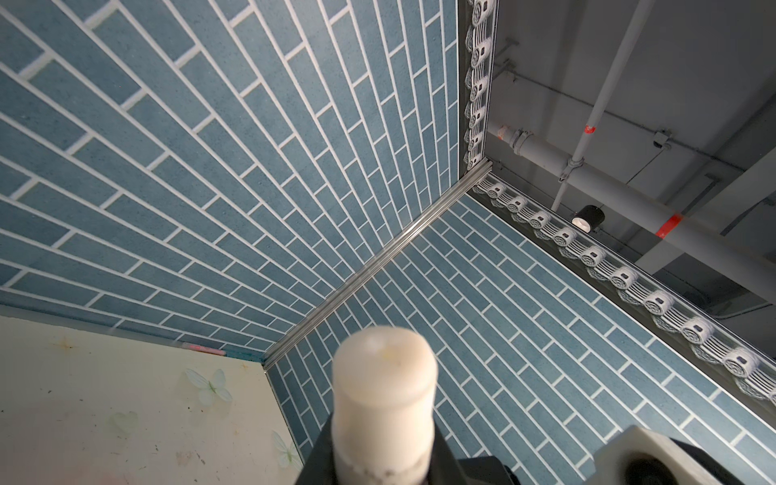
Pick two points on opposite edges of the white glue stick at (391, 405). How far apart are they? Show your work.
Real size ≈ 2.1 cm
Edge pixels: (334, 404), (432, 407)
Apparent size = √((432 − 334)² + (407 − 404)²) = 98 px
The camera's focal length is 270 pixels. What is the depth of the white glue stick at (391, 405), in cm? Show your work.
Depth = focal length × real size ÷ apparent size = 270 × 2.1 ÷ 98 = 5.8 cm
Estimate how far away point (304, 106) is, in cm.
45.6
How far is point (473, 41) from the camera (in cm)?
56.8
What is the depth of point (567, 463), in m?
0.580
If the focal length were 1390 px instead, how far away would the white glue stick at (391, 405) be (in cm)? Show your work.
Depth = focal length × real size ÷ apparent size = 1390 × 2.1 ÷ 98 = 29.8 cm
